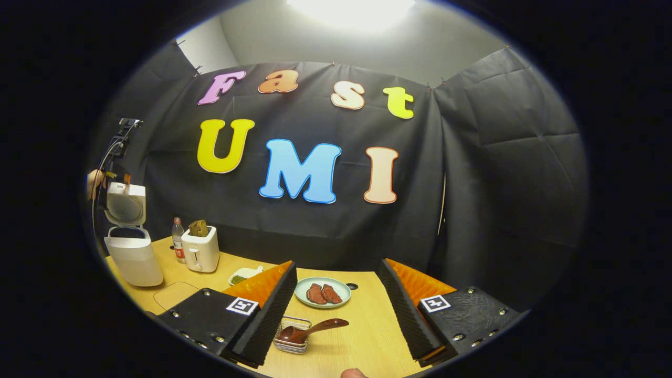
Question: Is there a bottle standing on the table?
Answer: Yes, there is.

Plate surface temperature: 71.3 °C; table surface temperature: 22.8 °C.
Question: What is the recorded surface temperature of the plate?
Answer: 71.3 °C

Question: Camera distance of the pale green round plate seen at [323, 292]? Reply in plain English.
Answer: The estimated depth of the pale green round plate seen at [323, 292] from the camera is 47.0 cm.

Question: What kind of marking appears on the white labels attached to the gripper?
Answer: The labels bear black square fiducial-style markers.

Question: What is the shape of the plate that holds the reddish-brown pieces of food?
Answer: It is round.

